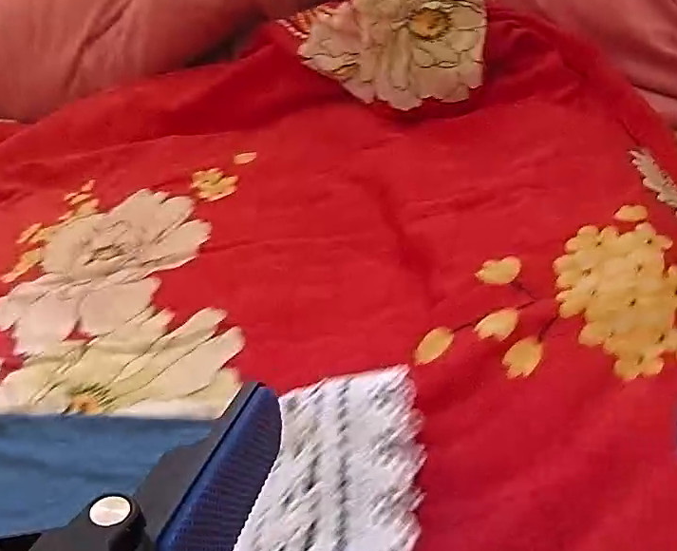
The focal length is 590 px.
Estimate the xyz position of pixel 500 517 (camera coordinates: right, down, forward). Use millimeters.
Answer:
(43, 70, 153)

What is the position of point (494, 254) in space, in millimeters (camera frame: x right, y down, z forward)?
(69, -9, 251)

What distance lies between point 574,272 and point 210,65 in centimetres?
44.1

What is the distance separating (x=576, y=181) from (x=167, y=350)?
221 mm

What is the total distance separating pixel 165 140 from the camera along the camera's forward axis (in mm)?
499

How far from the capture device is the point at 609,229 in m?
0.239

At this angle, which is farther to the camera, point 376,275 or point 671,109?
point 671,109

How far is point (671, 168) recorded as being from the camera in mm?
271

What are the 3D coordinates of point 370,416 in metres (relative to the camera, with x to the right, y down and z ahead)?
(0.008, 0.041, 0.167)

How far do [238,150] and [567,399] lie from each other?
335mm

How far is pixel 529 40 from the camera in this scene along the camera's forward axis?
375 mm

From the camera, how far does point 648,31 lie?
0.327m

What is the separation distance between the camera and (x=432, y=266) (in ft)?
0.847

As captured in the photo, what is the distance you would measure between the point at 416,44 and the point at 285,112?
0.145 m

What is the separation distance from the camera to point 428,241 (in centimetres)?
27.2

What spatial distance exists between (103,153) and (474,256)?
0.402 metres

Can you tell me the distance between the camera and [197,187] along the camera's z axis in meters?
0.415

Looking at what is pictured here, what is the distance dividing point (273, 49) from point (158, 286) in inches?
9.90

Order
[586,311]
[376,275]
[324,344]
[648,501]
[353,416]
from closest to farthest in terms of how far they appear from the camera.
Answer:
[648,501], [353,416], [586,311], [324,344], [376,275]

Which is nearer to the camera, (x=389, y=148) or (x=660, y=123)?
(x=660, y=123)

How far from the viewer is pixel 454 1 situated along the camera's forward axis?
1.175 ft

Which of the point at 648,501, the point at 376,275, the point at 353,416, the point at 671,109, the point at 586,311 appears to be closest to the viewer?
the point at 648,501
